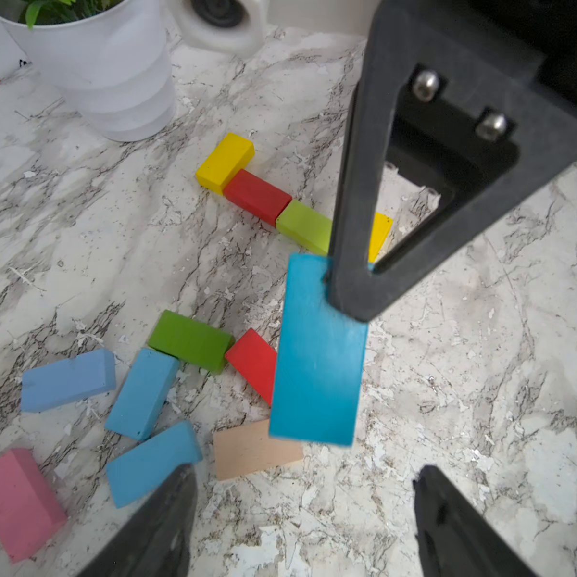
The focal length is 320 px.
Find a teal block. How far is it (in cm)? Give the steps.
Pixel: (318, 350)
Endpoints: (279, 344), (364, 355)
Apparent size = √((364 − 279)² + (355 − 344)²) = 86 px
True size ≈ 2.6 cm
Distance from the camera = focal length × true size / apparent size = 320 × 2.6 / 86 = 9.7 cm
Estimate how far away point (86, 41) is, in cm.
24.9
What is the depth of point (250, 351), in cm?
24.8
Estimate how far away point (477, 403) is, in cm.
25.0
